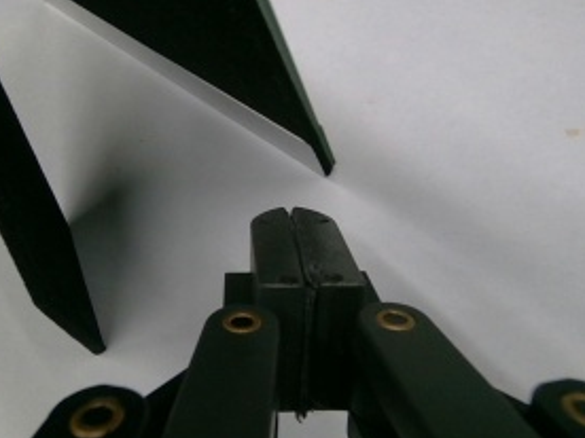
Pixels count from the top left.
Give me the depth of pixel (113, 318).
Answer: Approximately 5.4 inches.
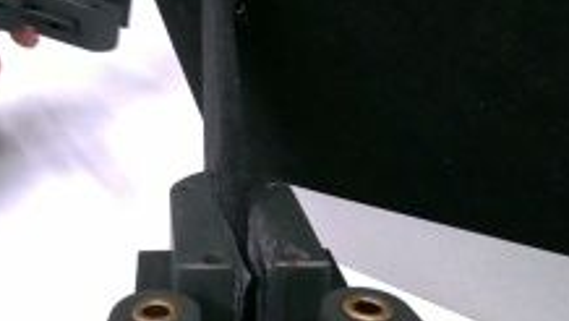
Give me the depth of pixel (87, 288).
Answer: Approximately 10.0 inches.
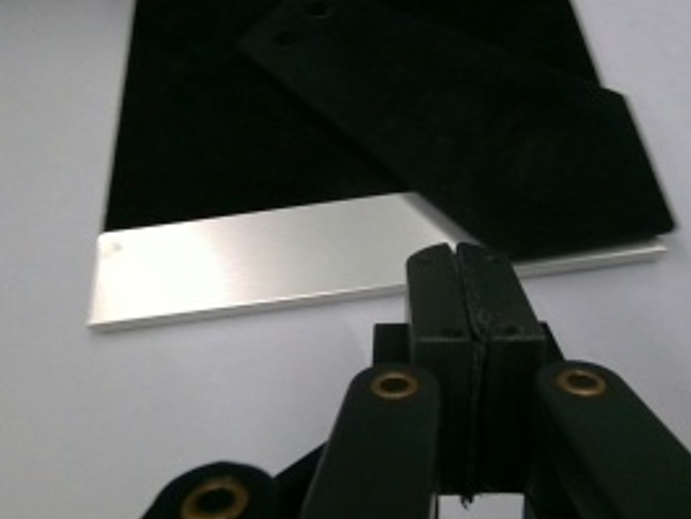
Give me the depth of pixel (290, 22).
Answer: Approximately 7.9 inches.
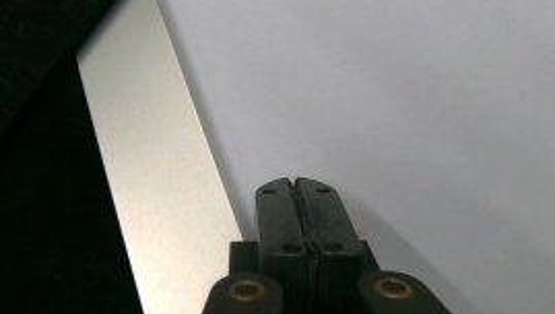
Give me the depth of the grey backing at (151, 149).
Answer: Approximately 5.1 inches.
